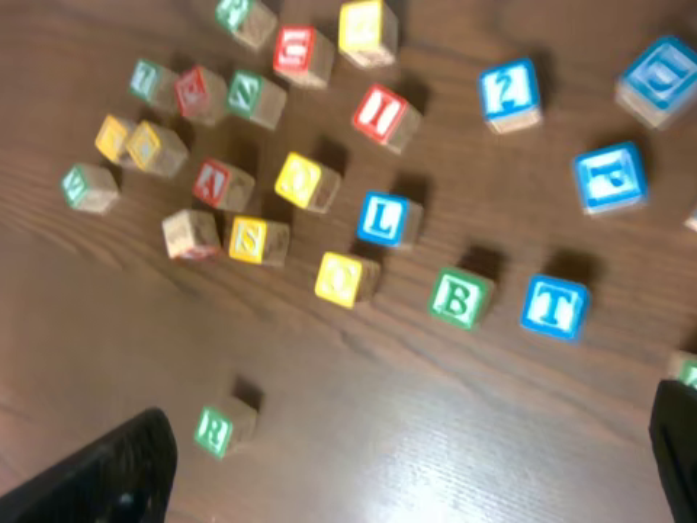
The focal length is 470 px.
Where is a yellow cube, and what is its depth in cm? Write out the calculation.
Pixel: (347, 276)
Edges: (318, 274), (373, 288)
Size in the image = √((373 − 318)² + (288 − 274)²) = 57 px
Real size ≈ 3.8 cm
Distance = focal length × real size ÷ size in the image = 470 × 3.8 ÷ 57 = 31.3 cm
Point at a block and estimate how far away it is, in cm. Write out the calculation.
Pixel: (667, 79)
Edges: (638, 58), (686, 106)
Size in the image = √((686 − 638)² + (106 − 58)²) = 68 px
Real size ≈ 3.5 cm
Distance = focal length × real size ÷ size in the image = 470 × 3.5 ÷ 68 = 24.2 cm
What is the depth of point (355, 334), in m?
0.341
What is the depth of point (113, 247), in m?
0.442
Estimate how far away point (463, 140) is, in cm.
31.2
